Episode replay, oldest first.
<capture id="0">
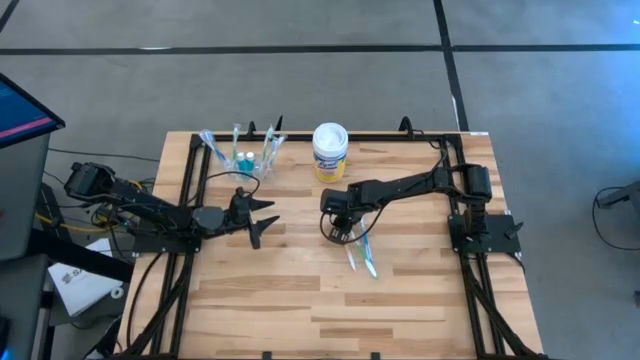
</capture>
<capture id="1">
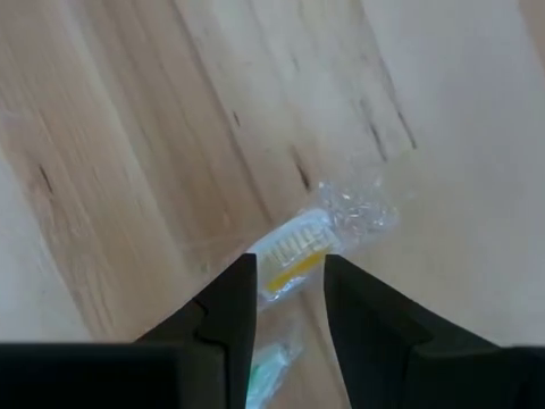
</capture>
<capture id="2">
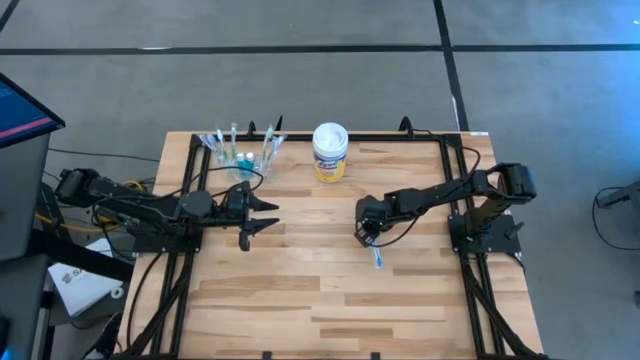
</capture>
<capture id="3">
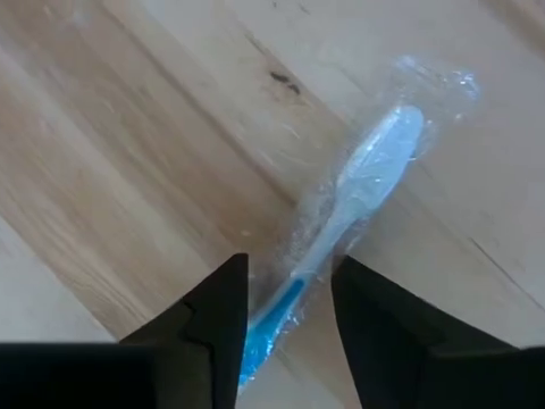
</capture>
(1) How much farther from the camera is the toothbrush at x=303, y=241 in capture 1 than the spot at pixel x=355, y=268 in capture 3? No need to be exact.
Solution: 31mm
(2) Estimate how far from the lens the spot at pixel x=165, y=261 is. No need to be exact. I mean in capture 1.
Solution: 128mm
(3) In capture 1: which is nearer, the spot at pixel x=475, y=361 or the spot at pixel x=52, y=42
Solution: the spot at pixel x=475, y=361
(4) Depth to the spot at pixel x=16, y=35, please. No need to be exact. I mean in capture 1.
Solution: 122mm
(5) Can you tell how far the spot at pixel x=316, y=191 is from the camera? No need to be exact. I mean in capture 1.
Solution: 124mm
